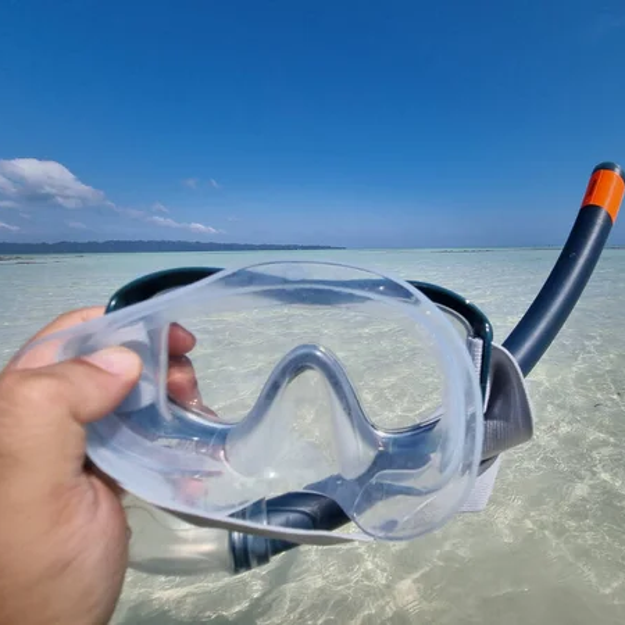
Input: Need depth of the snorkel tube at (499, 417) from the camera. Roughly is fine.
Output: 238 mm or so.
